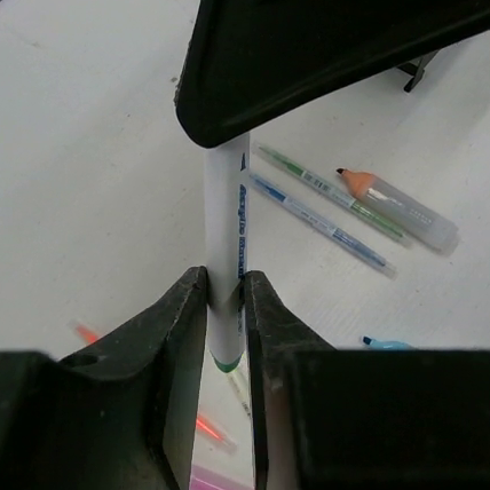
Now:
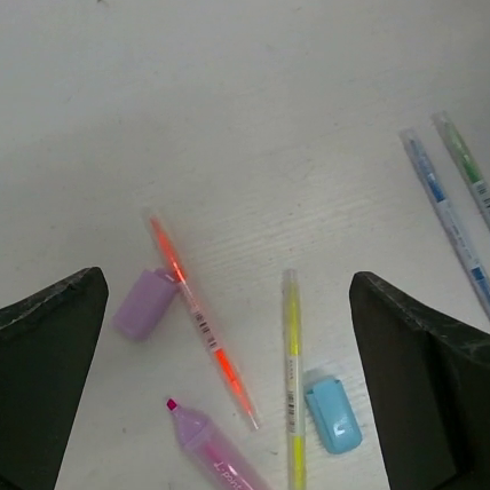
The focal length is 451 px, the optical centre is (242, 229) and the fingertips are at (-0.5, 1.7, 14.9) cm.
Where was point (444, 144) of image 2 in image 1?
[269, 163]
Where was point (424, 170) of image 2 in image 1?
[262, 185]
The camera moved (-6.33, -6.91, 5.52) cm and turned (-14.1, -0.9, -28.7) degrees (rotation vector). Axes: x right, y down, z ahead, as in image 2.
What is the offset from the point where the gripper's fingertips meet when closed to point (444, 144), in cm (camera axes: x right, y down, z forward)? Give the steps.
Match in image 1: (269, 163)
Lens distortion: small
With the camera's turn undone = (269, 163) rotated by (14.1, 0.9, 28.7) degrees = (337, 73)
Disparity in x = 337 - 444 = -107 px
Pixels from centre = 337 - 242 = 95 px
Depth = (focal length × move right - pixels from centre × move ahead) / disparity = (451 × (-6.33) - 95 × 5.52) / (-107) = (-2854.83 - 524.4) / (-107) = -3379.23 / (-107) = 31.6 cm
Right of the camera ≈ 14.3 cm
Down from the camera ≈ -6.0 cm
Offset = (right, down, depth) - fingertips = (14.3, -6.0, 31.6) - (-0.5, 1.7, 14.9) = (14.8, -7.7, 16.7) cm
Would closing now pinch that exact spot? no
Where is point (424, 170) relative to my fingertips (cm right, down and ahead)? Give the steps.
Match in image 1: (262, 185)
Lens distortion: small
With the camera's turn undone = (262, 185) rotated by (14.1, 0.9, 28.7) degrees = (318, 91)
Disparity in x = 318 - 424 = -106 px
Pixels from centre = 318 - 242 = 76 px
Depth = (focal length × move right - pixels from centre × move ahead) / disparity = (451 × (-6.33) - 76 × 5.52) / (-106) = (-2854.83 - 419.52) / (-106) = -3274.35 / (-106) = 30.9 cm
Right of the camera = (x - centre x) × depth / focal length = (424 - 242) × 30.9 / 451 = 12.5 cm
Down from the camera = (y - centre y) × depth / focal length = (170 - 229) × 30.9 / 451 = -4.0 cm
Offset = (right, down, depth) - fingertips = (12.5, -4.0, 30.9) - (-0.5, 1.7, 14.9) = (13.0, -5.7, 16.0) cm
Would closing now pinch that exact spot? no
